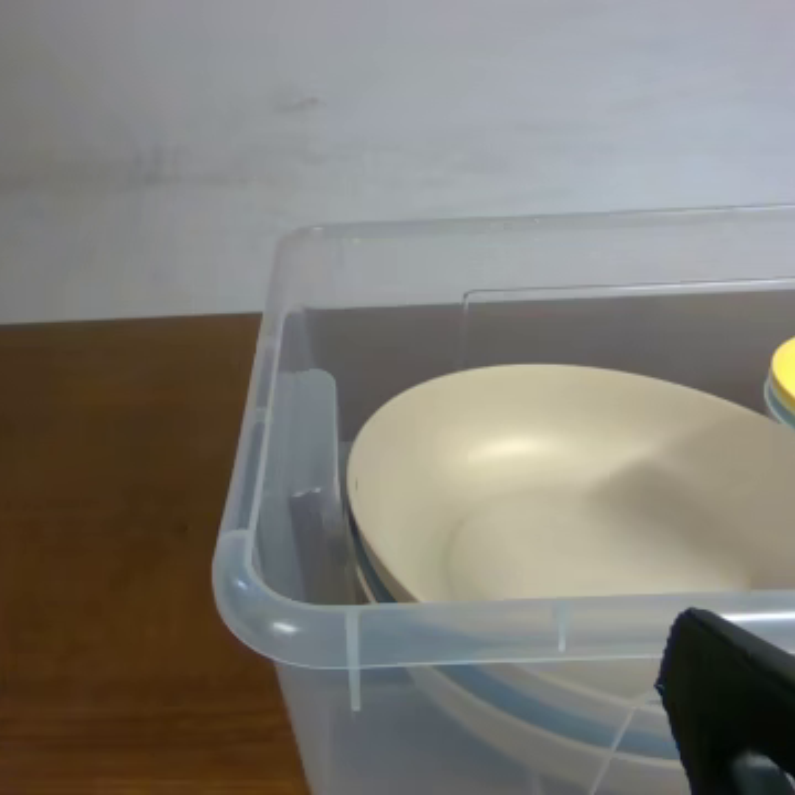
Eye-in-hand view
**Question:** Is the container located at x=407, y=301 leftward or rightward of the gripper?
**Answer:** Right

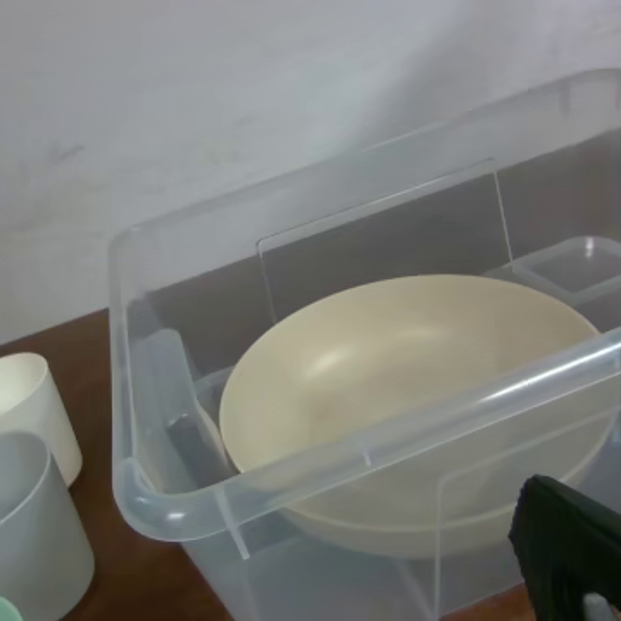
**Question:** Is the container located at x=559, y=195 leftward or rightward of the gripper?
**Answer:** Right

